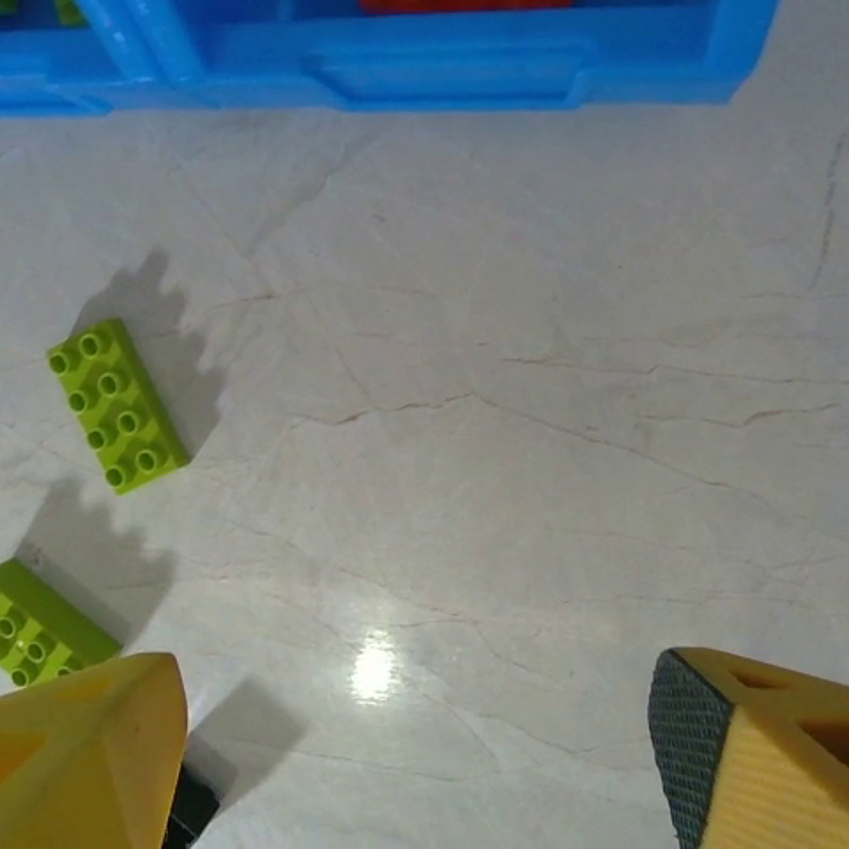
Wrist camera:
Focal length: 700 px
[request] Please state the horizontal and vertical adjustment that aligns the gripper's axis with the blue bin at (145, 53). (Unit: cm)
[reply] left by 7.2 centimetres and up by 8.1 centimetres
[request] How far is the blue bin at (145, 53) in front of your fingers, counting only the gripper's forward direction? (Unit: cm)
[reply] 14.1 centimetres
[request] I need the distance between the fingertips and the lime-green lego at (107, 384). (Unit: cm)
[reply] 21.3 centimetres
